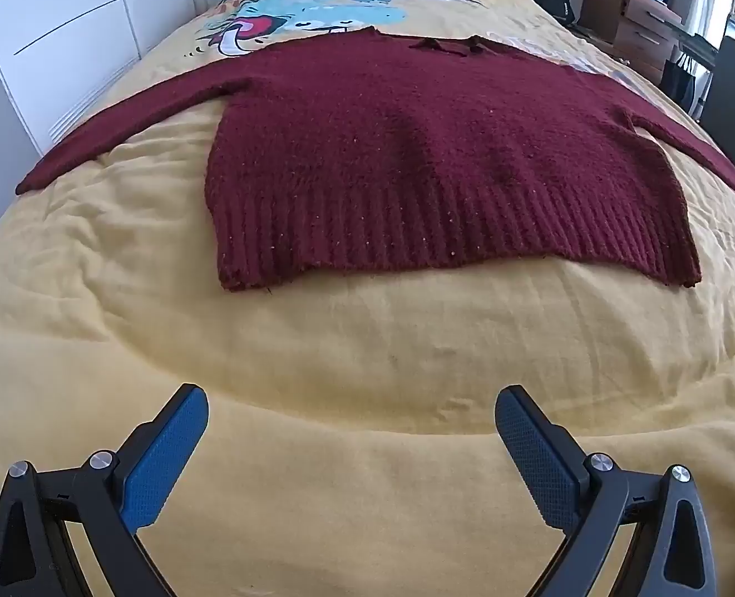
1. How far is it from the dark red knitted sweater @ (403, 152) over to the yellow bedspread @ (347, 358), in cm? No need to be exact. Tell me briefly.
About 17 cm, straight-line.
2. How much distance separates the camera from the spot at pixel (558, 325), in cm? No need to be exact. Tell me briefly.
The depth is 18 cm.
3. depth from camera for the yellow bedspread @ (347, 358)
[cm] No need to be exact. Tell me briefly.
Somewhere near 18 cm.
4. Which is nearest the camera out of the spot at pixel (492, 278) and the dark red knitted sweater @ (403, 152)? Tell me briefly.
the spot at pixel (492, 278)
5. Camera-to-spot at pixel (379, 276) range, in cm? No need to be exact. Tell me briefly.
Around 20 cm.
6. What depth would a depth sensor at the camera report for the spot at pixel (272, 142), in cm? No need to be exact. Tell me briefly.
Maybe 25 cm.
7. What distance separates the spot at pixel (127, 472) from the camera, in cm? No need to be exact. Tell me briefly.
6 cm from the camera.
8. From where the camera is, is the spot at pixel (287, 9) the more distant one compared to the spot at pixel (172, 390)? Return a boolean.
True
